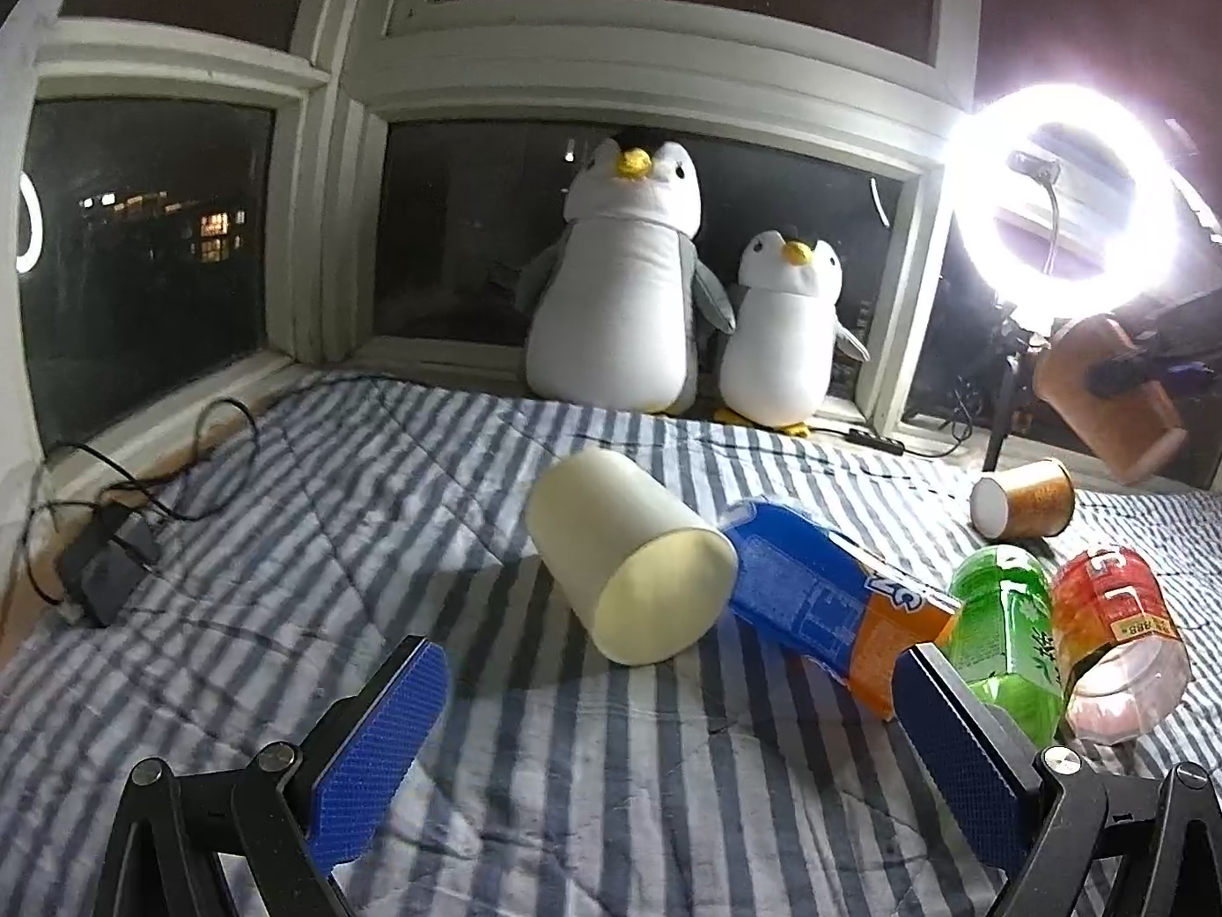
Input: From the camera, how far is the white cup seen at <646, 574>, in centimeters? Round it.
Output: ~21 centimeters
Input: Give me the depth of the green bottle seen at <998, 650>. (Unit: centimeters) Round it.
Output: ~19 centimeters
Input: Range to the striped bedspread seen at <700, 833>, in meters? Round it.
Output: ~0.16 meters
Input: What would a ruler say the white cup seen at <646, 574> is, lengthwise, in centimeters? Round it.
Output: ~11 centimeters
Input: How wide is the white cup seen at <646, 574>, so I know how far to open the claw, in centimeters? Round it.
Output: ~6 centimeters
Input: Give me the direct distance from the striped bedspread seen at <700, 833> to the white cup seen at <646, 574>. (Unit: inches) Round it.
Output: ~4 inches
